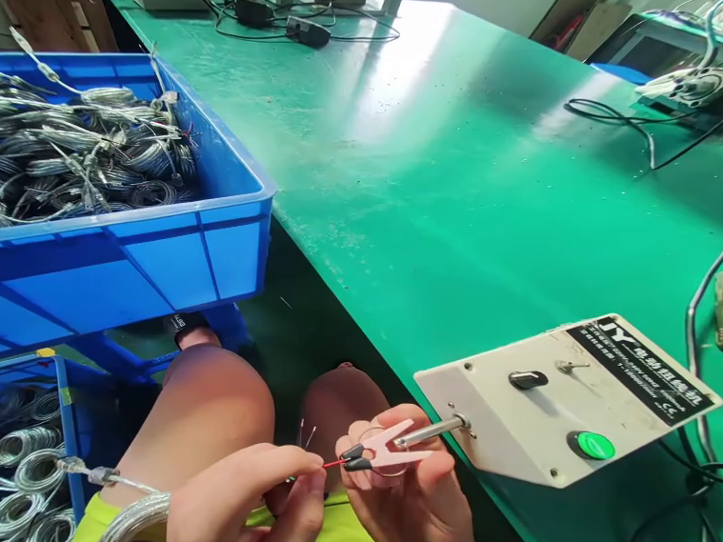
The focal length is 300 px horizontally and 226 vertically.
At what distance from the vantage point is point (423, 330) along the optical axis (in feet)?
0.915

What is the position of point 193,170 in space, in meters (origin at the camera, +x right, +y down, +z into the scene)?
(-0.285, -0.229, 0.491)

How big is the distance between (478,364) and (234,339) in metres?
0.713

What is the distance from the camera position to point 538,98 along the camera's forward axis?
817 mm

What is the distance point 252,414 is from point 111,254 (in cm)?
22.8

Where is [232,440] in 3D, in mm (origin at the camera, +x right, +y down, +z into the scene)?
(-108, 193, 223)

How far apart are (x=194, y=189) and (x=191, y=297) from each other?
0.889 ft

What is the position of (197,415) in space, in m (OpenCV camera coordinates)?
(-0.142, 0.169, 0.225)

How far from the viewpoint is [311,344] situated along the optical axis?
1.002 metres

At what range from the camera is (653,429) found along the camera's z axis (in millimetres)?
213

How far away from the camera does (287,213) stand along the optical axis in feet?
1.122

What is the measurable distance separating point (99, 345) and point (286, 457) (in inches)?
26.57

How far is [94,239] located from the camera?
0.203m

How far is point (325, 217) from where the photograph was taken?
351 millimetres

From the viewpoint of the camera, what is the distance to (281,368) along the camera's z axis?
91.8 centimetres

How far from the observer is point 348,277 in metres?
0.299
